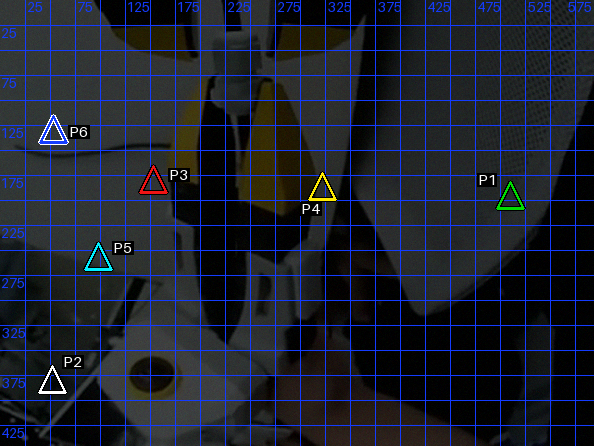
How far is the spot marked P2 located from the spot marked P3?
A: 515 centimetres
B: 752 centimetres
A: 515 centimetres
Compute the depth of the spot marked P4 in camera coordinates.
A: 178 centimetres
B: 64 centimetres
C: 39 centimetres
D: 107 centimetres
C: 39 centimetres
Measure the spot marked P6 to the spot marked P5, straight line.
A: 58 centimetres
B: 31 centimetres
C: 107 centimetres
B: 31 centimetres
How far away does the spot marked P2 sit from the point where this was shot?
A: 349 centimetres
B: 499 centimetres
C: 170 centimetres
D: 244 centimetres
A: 349 centimetres
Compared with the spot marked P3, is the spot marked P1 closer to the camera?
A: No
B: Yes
B: Yes
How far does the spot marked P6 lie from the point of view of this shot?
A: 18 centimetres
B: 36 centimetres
B: 36 centimetres
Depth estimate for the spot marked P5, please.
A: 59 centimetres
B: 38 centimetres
A: 59 centimetres
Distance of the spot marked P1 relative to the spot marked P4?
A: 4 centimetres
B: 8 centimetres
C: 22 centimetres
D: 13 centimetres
C: 22 centimetres
